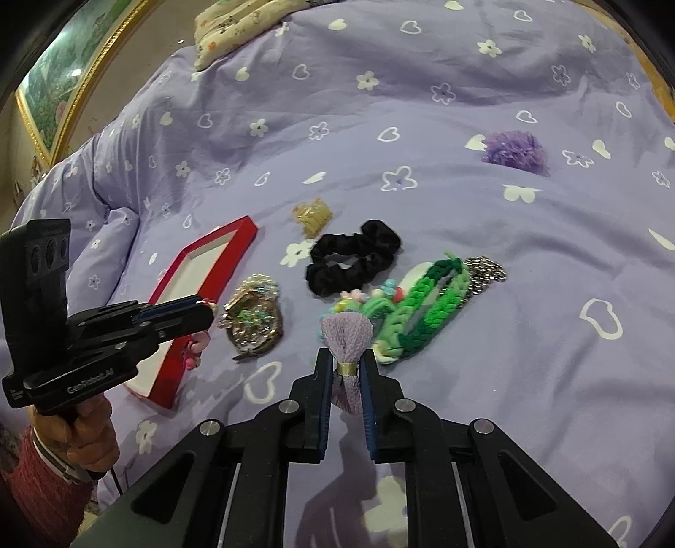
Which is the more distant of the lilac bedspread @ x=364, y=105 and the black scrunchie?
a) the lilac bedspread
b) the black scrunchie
a
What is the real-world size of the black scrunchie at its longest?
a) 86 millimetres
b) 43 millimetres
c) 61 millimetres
a
